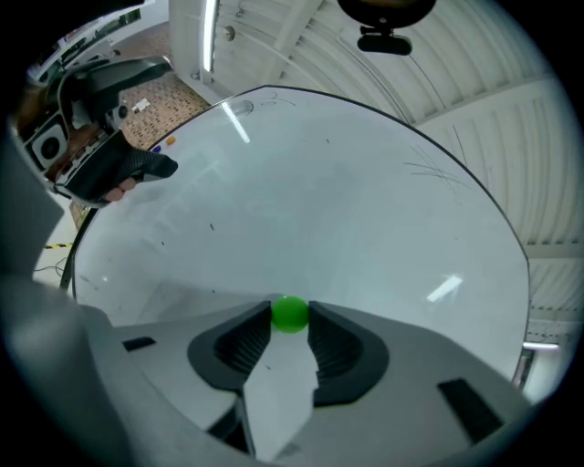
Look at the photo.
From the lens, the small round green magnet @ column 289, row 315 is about 10 cm away.
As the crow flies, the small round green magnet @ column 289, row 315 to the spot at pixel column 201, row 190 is 18 cm.
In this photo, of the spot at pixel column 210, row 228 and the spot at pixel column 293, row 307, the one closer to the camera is the spot at pixel column 293, row 307.
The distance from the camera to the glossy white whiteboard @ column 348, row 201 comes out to 15 cm.
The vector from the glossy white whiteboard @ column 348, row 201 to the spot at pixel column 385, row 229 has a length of 5 cm.
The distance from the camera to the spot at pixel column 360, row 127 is 21 cm.
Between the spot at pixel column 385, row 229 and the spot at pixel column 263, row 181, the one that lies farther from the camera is the spot at pixel column 263, row 181.
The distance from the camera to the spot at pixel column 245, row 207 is 15 cm.
